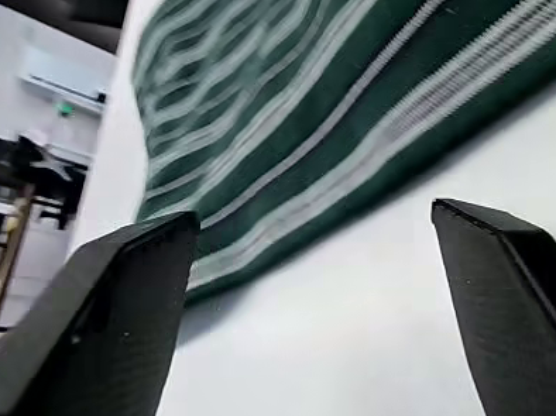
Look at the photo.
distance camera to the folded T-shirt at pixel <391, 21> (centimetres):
12.8
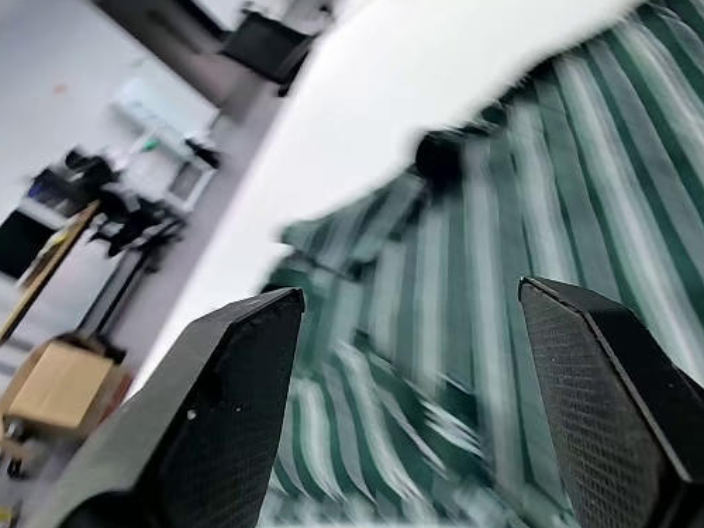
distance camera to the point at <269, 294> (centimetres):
9.4
